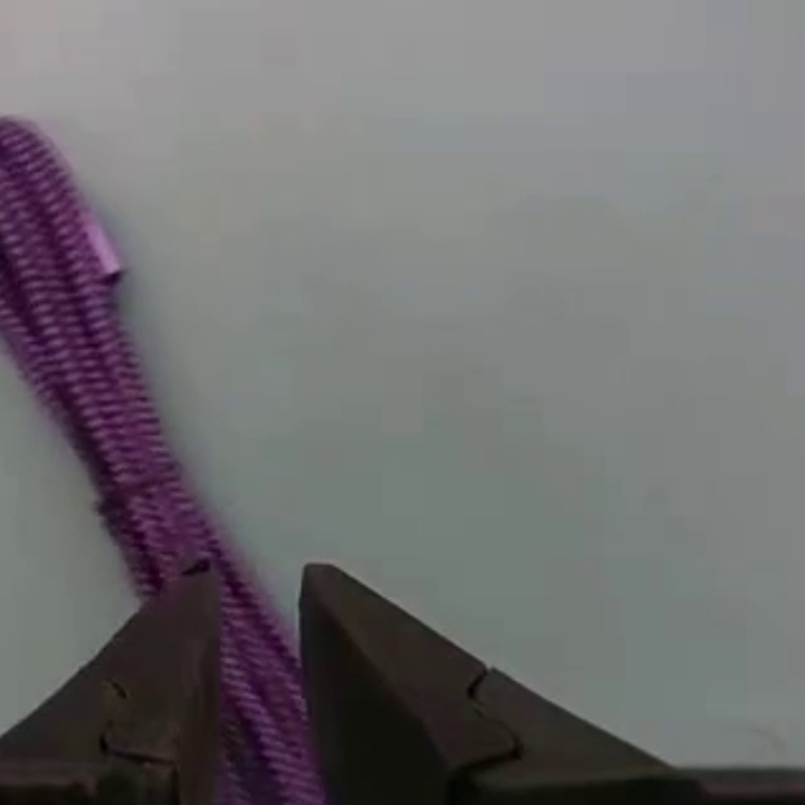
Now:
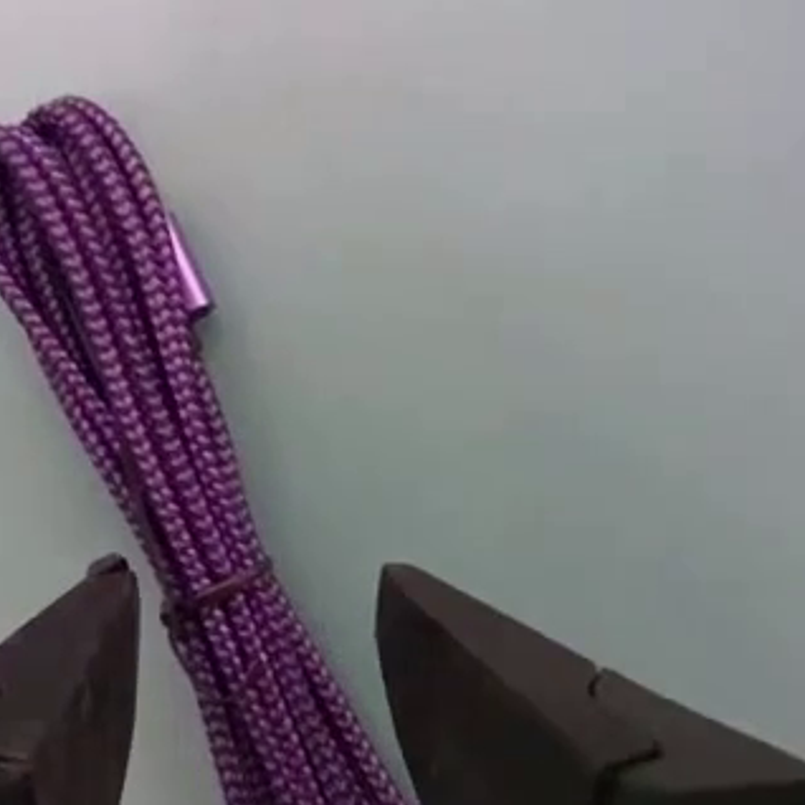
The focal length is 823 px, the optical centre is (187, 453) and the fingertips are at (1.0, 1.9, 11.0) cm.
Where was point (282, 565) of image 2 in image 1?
[188, 465]
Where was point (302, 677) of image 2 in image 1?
[206, 545]
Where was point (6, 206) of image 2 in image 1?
out of view
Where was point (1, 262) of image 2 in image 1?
out of view
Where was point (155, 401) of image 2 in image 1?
[81, 341]
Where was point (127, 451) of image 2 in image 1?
[62, 383]
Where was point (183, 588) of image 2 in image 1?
[111, 483]
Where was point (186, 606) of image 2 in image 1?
[113, 497]
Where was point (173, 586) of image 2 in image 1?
[103, 483]
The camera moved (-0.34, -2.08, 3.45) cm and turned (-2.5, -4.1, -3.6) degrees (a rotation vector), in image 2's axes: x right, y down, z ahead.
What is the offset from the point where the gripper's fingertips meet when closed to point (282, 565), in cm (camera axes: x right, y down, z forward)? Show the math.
In image 1: (188, 465)
Lens distortion: small
Corrected for the turn = (188, 465) rotated by (2.5, 4.1, 3.6) degrees = (247, 431)
Disparity in y = 431 - 565 = -134 px
Pixels from centre = 431 - 453 = -22 px
Depth = (focal length * move down - pixels from centre * move ahead) / disparity = (823 * (-2.08) - (-22) * 3.45) / (-134) = (-1711.84 - (-75.9)) / (-134) = -1635.94 / (-134) = 12.2 cm
Right of the camera = (x - centre x) * depth / focal length = (282 - 187) * 12.2 / 823 = 1.4 cm
Down from the camera = (y - centre y) * depth / focal length = (565 - 453) * 12.2 / 823 = 1.7 cm
Offset = (right, down, depth) - fingertips = (1.4, 1.7, 12.2) - (1.0, 1.9, 11.0) = (0.4, -0.2, 1.2) cm
Is that point where the fingertips would close? maybe
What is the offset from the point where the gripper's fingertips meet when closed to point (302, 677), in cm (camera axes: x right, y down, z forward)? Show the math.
In image 1: (206, 545)
Lens distortion: small
Corrected for the turn = (206, 545) rotated by (2.5, 4.1, 3.6) degrees = (260, 512)
Disparity in y = 512 - 677 = -165 px
Pixels from centre = 512 - 453 = 59 px
Depth = (focal length * move down - pixels from centre * move ahead) / disparity = (823 * (-2.08) - 59 * 3.45) / (-165) = (-1711.84 - 203.55) / (-165) = -1915.39 / (-165) = 11.6 cm
Right of the camera = (x - centre x) * depth / focal length = (302 - 187) * 11.6 / 823 = 1.6 cm
Down from the camera = (y - centre y) * depth / focal length = (677 - 453) * 11.6 / 823 = 3.2 cm
Offset = (right, down, depth) - fingertips = (1.6, 3.2, 11.6) - (1.0, 1.9, 11.0) = (0.6, 1.3, 0.6) cm
Is that point where the fingertips would close? maybe
